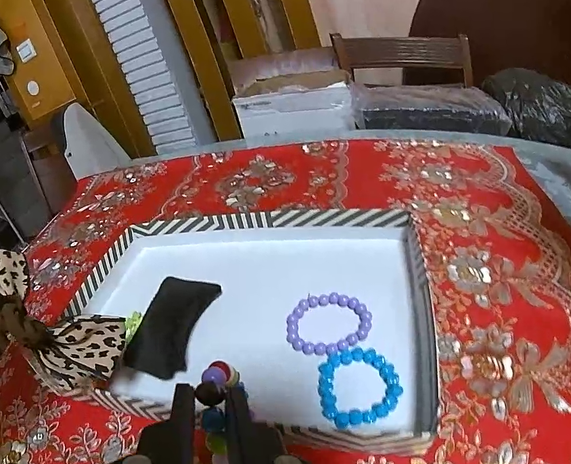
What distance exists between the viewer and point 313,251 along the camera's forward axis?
14.26 inches

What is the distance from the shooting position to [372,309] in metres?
0.29

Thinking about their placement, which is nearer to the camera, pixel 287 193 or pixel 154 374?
pixel 154 374

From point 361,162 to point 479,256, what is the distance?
25.4 cm

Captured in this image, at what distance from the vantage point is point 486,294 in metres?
0.28

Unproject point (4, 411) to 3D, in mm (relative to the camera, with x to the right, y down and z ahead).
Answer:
(-278, 172, 235)

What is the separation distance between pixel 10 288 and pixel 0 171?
3217 mm

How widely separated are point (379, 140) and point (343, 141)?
0.06 meters

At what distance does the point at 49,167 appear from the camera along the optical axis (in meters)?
1.19

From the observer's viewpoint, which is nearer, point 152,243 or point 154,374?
point 154,374

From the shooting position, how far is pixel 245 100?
73.9cm

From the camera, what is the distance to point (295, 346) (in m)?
0.27

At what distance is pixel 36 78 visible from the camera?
1.03 metres

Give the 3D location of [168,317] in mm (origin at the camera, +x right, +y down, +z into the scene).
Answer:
(-96, 70, 274)

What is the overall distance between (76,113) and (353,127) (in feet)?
3.11

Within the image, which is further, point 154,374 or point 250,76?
point 250,76

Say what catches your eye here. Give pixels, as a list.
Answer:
- multicoloured bead bracelet (220, 378)

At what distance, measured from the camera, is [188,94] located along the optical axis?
1.21m
